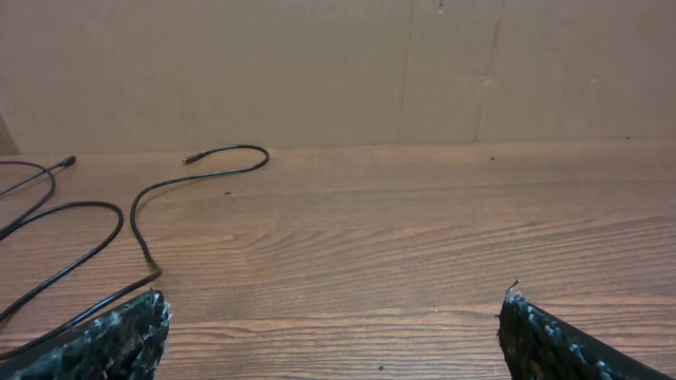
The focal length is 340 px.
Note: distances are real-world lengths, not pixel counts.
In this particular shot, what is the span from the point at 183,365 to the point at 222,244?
145mm

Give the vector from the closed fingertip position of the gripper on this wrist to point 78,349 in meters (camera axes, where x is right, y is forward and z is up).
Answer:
(-0.047, -0.032, 0.004)

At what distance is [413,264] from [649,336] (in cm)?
19.7

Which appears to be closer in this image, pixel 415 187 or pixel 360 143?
pixel 415 187

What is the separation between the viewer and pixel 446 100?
60.1 centimetres

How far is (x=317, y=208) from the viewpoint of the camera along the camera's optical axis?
1.456ft

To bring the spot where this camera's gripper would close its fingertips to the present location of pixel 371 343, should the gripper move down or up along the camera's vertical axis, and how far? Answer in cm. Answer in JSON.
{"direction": "down", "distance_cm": 8.9}

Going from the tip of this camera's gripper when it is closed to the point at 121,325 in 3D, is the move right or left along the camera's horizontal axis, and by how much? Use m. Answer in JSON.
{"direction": "left", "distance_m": 0.047}

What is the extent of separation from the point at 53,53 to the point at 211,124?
251 millimetres

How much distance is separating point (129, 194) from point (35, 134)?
0.27 m

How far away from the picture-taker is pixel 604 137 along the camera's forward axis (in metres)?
0.65

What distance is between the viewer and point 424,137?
0.63 metres

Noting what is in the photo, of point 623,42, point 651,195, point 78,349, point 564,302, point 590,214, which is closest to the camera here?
point 78,349

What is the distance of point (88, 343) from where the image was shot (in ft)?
0.21

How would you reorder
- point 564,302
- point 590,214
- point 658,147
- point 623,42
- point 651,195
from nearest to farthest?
point 564,302 → point 590,214 → point 651,195 → point 623,42 → point 658,147

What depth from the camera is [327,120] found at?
1.982 feet

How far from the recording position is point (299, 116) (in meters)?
0.60

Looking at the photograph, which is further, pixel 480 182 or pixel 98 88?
pixel 98 88

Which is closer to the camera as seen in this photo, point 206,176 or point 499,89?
point 206,176

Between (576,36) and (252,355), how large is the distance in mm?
670

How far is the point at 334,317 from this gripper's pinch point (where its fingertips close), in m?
0.21

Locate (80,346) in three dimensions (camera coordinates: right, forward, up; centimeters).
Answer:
(-4.8, 6.4, -2.9)

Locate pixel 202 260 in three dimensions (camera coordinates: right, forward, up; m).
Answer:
(-0.143, 0.358, -0.073)

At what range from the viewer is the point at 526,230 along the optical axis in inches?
15.83

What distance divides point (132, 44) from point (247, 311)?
467 mm

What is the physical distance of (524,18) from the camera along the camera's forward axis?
1.788ft

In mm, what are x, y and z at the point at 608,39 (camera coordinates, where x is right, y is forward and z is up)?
(453, 571, 254)
